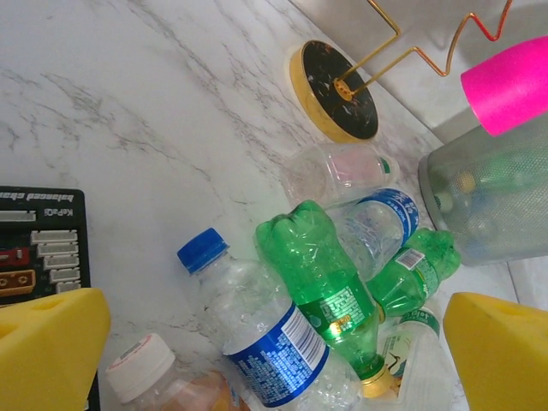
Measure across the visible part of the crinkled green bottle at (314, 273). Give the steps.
Actual size ≈ 14.3 cm
Endpoints: (283, 214), (369, 377)
Apparent size = √((369 − 283)² + (377 − 214)²) = 184 px
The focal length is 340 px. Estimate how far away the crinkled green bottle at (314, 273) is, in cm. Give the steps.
Depth = focal length × actual size ÷ apparent size = 340 × 14.3 ÷ 184 = 26.4 cm
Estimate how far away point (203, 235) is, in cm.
21.6
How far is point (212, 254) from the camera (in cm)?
21.3
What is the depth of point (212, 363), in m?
0.223
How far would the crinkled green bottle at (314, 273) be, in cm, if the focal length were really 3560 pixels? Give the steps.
Depth = focal length × actual size ÷ apparent size = 3560 × 14.3 ÷ 184 = 276.7 cm
